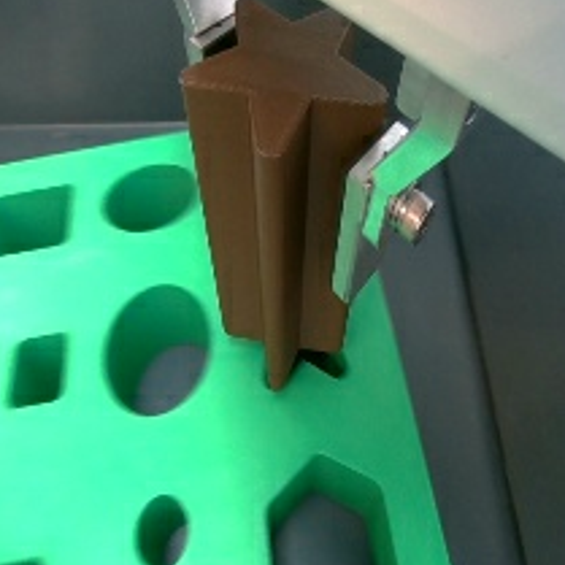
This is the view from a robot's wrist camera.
In camera coordinates, the point at (x=14, y=14) has a depth of 11.2 in.
The distance between the lens and the point at (x=147, y=485) is 6.8 in.
The distance from the point at (x=360, y=369) to the point at (x=366, y=301) is 1.1 in.
